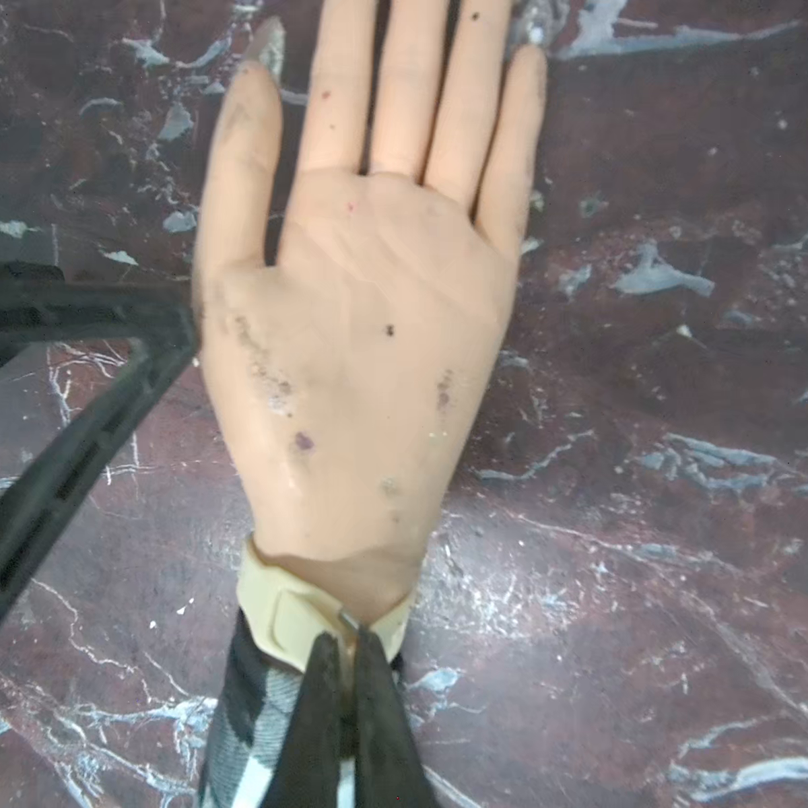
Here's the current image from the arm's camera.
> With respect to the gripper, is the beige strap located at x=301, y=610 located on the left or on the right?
Left
